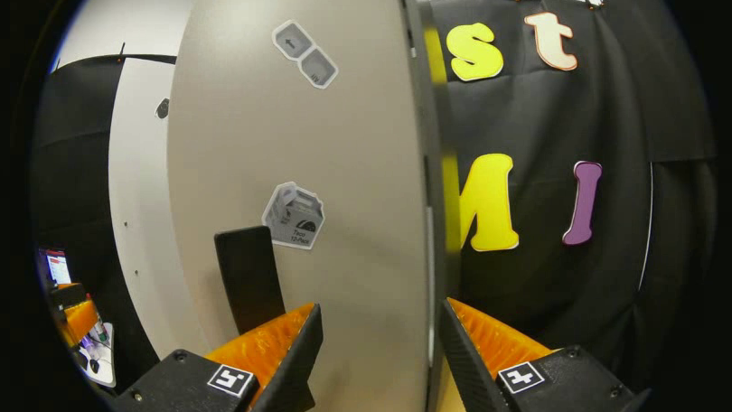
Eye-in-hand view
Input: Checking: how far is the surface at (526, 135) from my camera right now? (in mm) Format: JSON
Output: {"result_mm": 743}
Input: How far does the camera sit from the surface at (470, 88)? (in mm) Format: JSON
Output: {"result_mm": 793}
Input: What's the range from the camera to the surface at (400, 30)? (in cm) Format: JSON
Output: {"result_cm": 27.0}
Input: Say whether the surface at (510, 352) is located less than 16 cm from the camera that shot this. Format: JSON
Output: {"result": true}
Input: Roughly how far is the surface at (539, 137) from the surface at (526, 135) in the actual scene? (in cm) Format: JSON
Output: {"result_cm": 4.7}
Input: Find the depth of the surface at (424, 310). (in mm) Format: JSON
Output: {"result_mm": 307}
